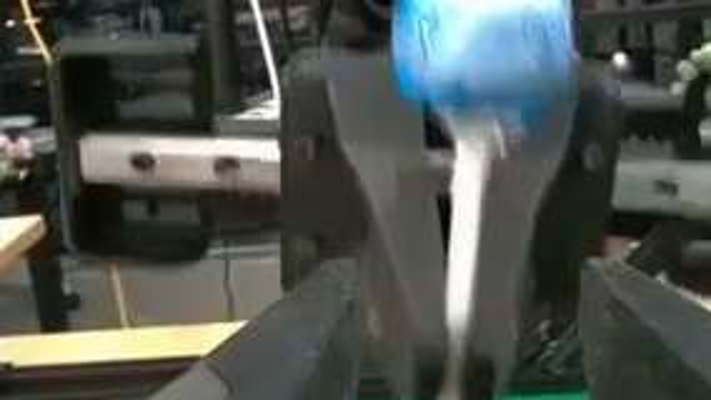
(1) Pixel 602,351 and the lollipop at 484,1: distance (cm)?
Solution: 4.3 centimetres
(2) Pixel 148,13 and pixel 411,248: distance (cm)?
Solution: 354.4 centimetres
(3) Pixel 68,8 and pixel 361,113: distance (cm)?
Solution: 356.5 centimetres
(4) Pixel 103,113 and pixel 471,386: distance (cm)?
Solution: 12.0 centimetres
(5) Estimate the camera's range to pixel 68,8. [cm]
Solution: 342.0 centimetres
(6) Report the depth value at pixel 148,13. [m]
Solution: 3.469 metres
